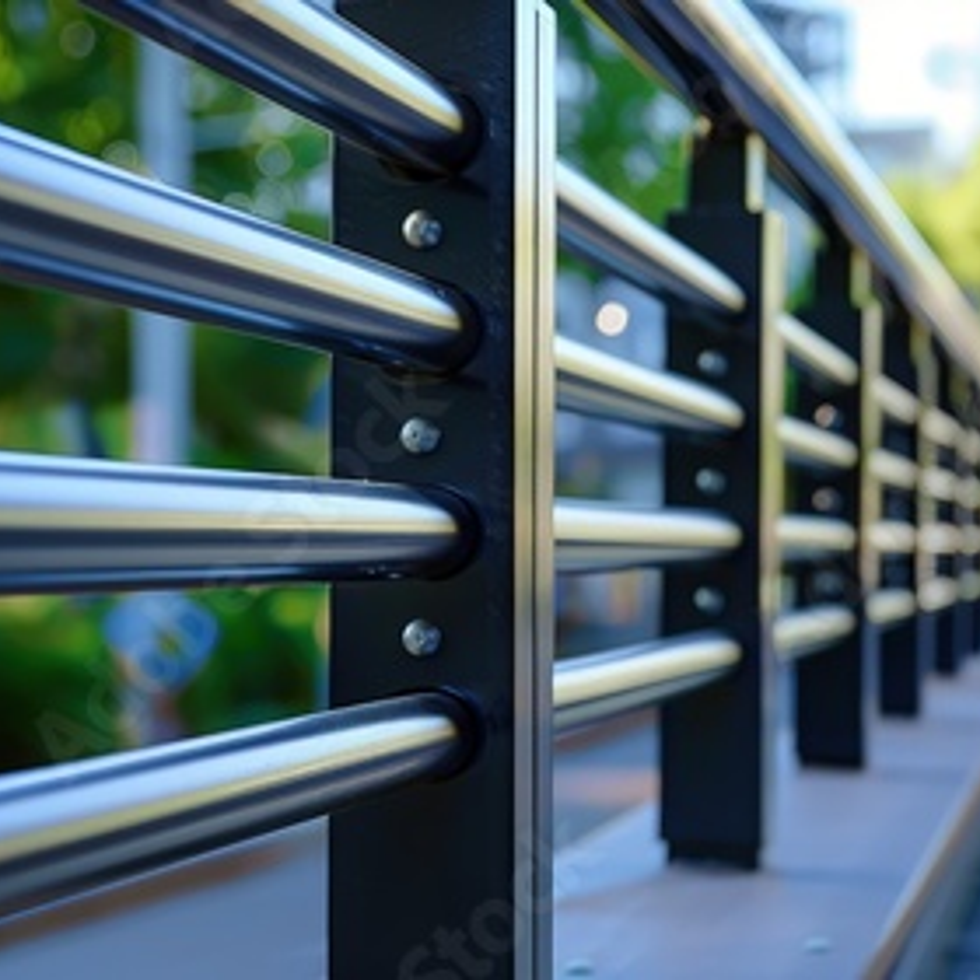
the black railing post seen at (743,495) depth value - 369 centimetres
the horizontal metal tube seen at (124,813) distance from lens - 192 centimetres
